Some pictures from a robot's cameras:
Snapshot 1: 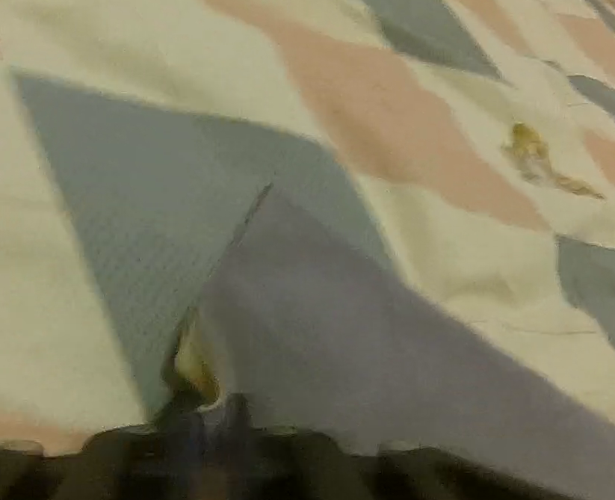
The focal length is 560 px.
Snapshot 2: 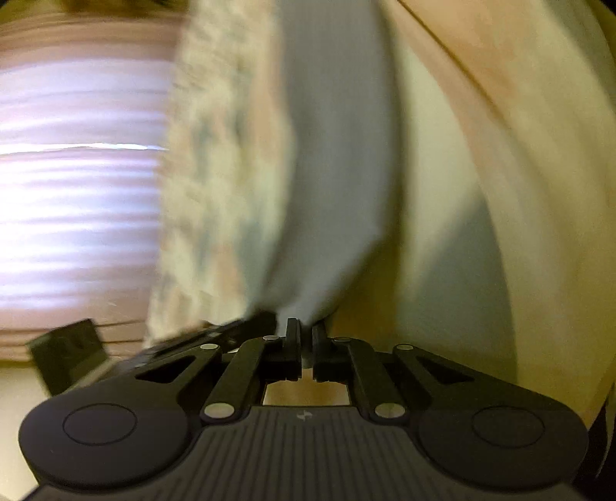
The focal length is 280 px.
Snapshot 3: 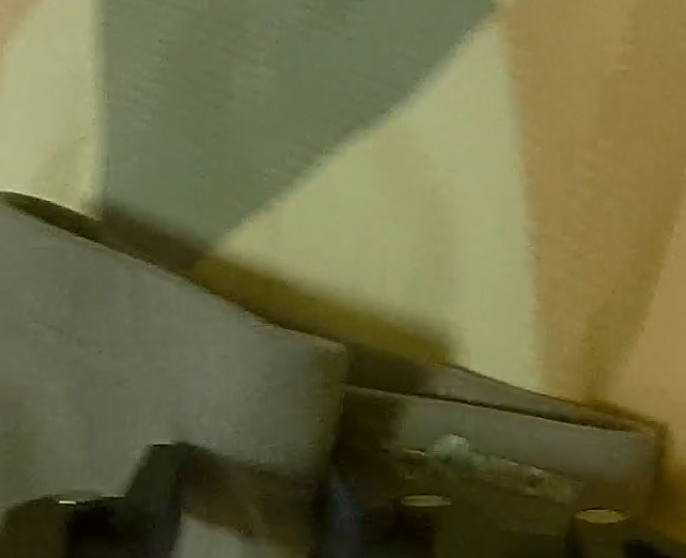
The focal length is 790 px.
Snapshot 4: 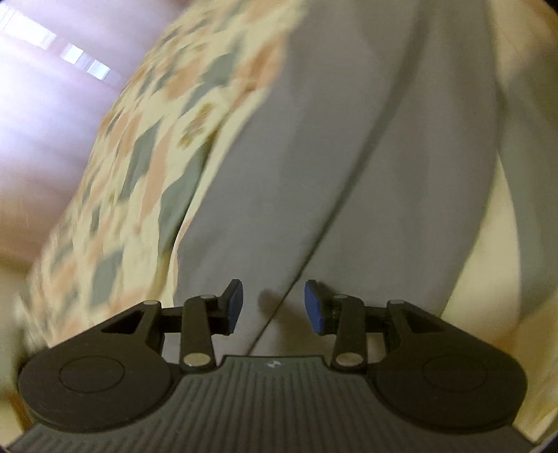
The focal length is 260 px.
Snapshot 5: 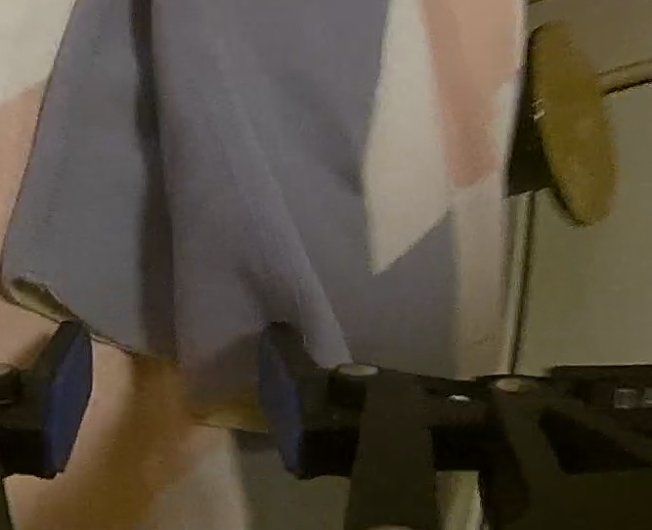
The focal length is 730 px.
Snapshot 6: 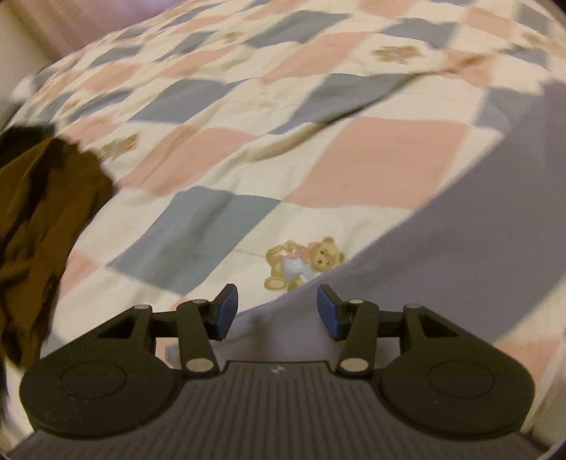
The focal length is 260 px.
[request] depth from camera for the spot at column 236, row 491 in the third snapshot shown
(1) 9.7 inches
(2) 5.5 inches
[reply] 2
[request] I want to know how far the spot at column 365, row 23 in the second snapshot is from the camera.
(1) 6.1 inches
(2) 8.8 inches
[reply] 1
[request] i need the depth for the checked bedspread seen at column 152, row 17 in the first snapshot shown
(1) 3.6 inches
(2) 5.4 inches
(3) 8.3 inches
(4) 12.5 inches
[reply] 3
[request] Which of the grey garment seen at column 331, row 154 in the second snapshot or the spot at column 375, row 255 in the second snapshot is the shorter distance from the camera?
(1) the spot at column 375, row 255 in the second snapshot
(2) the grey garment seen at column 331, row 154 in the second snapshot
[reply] 1
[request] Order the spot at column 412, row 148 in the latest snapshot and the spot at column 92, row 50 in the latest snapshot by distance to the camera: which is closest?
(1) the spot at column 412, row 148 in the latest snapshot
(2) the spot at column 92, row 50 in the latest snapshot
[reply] 1
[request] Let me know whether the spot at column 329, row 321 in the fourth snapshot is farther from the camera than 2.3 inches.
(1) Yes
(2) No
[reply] 1
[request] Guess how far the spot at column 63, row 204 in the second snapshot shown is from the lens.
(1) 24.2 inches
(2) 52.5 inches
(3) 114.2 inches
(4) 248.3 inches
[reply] 2
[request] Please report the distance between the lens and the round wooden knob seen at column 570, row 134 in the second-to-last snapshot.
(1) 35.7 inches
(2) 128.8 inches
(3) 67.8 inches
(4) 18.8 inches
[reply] 1
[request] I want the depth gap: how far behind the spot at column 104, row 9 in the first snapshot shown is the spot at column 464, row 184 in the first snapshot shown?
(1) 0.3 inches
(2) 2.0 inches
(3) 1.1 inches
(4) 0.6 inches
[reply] 2
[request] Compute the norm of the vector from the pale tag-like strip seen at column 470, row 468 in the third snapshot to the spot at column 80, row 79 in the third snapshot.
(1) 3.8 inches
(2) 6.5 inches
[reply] 2
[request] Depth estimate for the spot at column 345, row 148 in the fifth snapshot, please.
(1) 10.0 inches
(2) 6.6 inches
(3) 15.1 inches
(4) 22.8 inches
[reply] 1
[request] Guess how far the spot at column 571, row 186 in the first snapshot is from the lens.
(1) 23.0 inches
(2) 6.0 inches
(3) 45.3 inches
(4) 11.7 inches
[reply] 4
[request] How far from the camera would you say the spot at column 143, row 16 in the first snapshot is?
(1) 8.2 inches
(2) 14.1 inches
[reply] 1
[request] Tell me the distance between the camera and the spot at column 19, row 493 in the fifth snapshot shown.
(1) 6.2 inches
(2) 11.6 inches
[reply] 1
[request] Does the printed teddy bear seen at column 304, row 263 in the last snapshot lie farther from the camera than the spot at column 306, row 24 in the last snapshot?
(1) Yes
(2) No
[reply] 2
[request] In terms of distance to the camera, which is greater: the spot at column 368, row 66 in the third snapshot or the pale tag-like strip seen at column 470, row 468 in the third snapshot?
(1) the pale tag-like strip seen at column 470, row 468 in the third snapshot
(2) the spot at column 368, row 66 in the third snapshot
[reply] 2
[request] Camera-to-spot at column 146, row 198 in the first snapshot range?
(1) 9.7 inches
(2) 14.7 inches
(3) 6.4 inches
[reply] 3
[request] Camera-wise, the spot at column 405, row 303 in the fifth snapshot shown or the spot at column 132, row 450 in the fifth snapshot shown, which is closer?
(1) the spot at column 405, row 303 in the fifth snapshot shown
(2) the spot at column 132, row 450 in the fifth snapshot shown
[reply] 2
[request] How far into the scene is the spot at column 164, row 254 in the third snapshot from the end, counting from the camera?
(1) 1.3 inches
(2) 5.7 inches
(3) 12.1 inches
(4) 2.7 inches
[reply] 3
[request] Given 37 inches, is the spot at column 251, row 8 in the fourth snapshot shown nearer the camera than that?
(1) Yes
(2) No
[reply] 1
